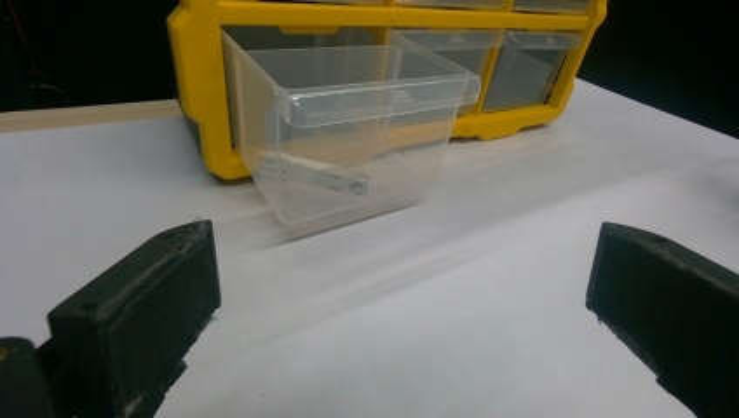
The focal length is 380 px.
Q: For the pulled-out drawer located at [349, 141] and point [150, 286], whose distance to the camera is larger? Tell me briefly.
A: The pulled-out drawer located at [349, 141], I'd say.
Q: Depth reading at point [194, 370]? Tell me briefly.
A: About 16.4 centimetres.
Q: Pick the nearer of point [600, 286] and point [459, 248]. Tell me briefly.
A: Point [600, 286], by the look of it.
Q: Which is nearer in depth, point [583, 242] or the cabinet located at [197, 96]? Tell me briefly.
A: It looks like the cabinet located at [197, 96] is nearer.
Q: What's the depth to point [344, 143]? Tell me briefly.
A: 20.6 centimetres or so.
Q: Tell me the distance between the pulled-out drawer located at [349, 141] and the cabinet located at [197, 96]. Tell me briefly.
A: Around 9.9 centimetres, point to point.
